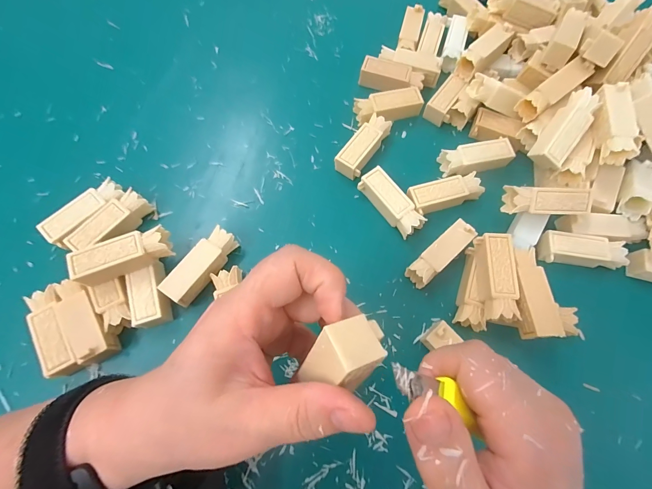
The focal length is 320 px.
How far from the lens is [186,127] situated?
12.16 inches

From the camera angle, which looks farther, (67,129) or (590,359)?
(67,129)

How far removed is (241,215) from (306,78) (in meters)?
0.16

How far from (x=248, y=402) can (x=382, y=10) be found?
0.41 meters

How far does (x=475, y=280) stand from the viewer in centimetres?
23.7

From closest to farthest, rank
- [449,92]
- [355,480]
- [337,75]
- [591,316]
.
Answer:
[355,480], [591,316], [449,92], [337,75]

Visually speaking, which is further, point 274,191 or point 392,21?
point 392,21

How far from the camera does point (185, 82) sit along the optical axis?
0.33 m

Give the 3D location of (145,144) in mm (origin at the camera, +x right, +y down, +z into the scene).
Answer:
(-162, -90, 303)

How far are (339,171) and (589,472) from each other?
0.29 meters

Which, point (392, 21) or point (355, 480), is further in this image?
point (392, 21)

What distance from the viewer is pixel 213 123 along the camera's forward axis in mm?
310

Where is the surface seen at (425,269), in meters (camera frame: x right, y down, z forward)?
(0.076, 0.019, 0.240)

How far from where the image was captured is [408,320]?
24.8 cm

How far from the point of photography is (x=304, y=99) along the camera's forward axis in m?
0.32

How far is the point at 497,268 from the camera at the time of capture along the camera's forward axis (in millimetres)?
220

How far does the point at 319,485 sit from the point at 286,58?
37.1 cm

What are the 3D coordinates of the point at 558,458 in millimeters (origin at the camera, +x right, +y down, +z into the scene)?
(84, 77, 111)

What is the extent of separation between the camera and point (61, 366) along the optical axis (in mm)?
222

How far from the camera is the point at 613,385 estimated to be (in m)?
0.23

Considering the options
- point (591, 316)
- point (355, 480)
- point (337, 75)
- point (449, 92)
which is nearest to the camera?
point (355, 480)

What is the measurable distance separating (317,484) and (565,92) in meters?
0.35

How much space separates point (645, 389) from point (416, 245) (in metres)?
0.20
